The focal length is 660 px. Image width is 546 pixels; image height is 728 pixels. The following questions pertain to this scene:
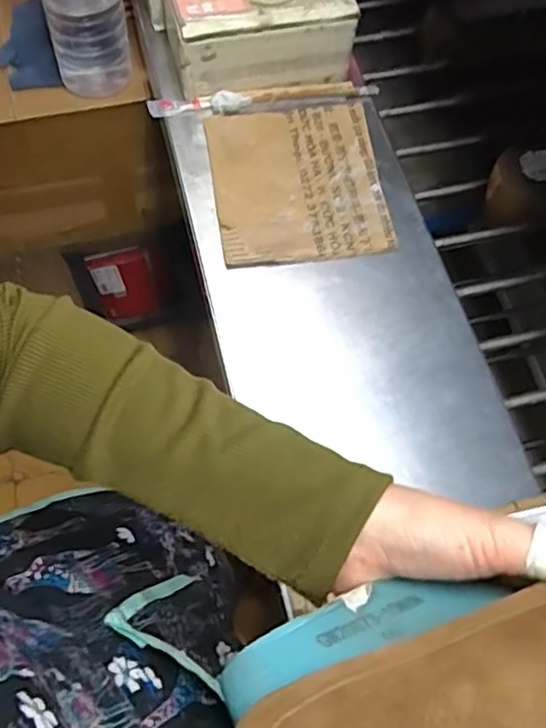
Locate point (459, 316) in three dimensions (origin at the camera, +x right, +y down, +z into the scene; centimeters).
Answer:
(18.1, -4.8, 63.7)

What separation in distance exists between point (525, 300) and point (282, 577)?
2.754 feet

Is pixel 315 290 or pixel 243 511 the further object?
pixel 315 290

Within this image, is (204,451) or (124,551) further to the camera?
(124,551)

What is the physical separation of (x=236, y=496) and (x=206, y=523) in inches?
0.76

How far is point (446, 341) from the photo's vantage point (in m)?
0.621

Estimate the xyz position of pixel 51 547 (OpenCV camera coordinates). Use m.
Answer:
(-0.131, 0.107, 0.396)

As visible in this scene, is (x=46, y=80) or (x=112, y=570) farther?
(x=46, y=80)

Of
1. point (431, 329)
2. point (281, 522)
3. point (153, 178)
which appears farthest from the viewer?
point (153, 178)

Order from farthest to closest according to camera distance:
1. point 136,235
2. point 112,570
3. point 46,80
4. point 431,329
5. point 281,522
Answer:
1. point 136,235
2. point 46,80
3. point 431,329
4. point 112,570
5. point 281,522

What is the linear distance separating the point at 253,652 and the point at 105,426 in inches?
4.79

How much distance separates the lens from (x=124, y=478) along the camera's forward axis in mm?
306

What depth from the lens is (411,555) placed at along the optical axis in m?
0.273

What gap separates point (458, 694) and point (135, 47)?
3.179ft

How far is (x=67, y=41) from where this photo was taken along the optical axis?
77.6 centimetres

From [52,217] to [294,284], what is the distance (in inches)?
21.92

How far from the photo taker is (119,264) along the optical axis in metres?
1.216

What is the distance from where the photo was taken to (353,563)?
0.281 m

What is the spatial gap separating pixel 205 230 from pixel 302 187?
0.367 feet

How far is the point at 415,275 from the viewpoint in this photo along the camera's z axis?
648 millimetres

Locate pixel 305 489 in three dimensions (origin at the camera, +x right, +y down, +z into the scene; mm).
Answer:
(14, 52, 283)

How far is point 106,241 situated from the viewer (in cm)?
113.5

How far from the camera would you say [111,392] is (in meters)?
0.307
